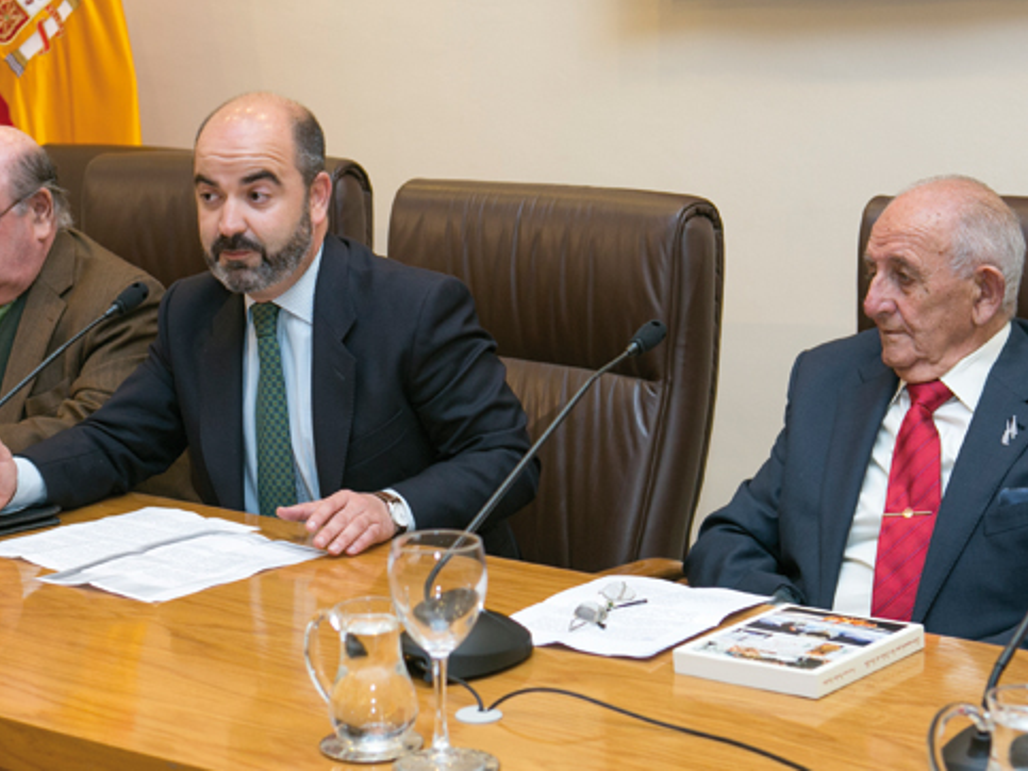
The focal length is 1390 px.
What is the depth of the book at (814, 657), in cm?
137.7
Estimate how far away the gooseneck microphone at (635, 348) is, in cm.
195.6
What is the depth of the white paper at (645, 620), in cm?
154.7
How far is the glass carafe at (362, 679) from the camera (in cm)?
116.8
